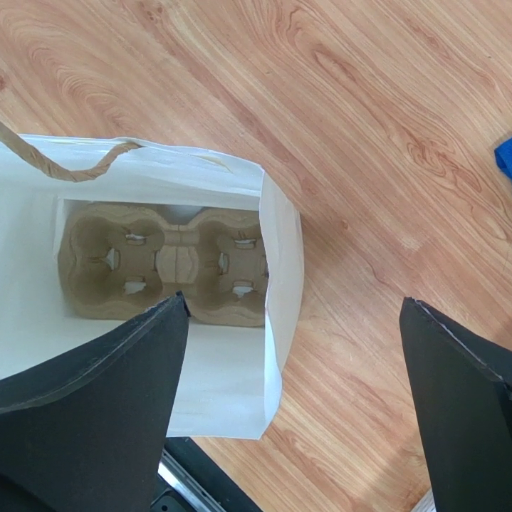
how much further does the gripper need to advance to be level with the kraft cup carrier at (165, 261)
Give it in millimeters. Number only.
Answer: 150
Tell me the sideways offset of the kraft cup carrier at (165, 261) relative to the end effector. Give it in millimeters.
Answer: left: 105
